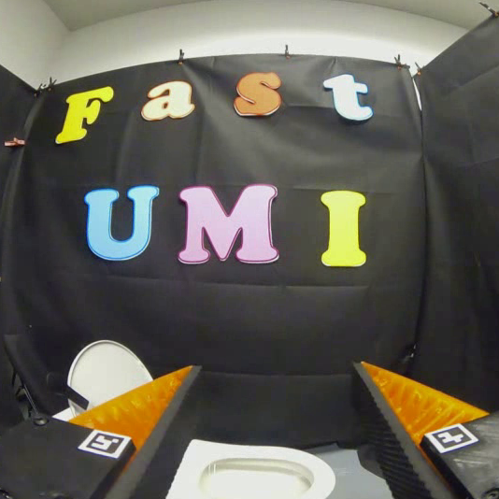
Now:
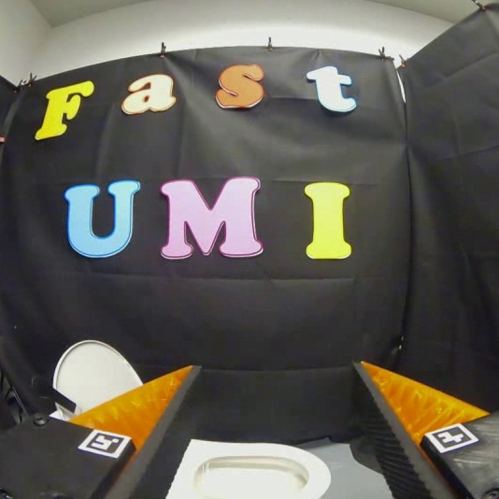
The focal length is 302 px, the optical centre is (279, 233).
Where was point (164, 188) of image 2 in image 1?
[183, 194]
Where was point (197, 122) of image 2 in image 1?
[215, 130]
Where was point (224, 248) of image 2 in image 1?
[241, 254]
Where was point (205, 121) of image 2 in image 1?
[223, 128]
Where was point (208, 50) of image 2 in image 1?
[226, 58]
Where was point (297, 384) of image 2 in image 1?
[308, 389]
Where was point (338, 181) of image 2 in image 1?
[354, 190]
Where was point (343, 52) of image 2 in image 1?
[359, 60]
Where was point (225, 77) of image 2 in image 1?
[243, 84]
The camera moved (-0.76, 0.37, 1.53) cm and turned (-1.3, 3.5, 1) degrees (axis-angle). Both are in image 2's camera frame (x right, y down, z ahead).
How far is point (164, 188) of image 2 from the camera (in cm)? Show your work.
Match in image 1: (183, 194)
Lens distortion: too large to triangulate
Depth ≈ 105.4 cm
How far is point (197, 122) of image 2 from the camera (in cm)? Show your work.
Match in image 1: (215, 130)
Lens distortion: too large to triangulate
Depth ≈ 108.2 cm
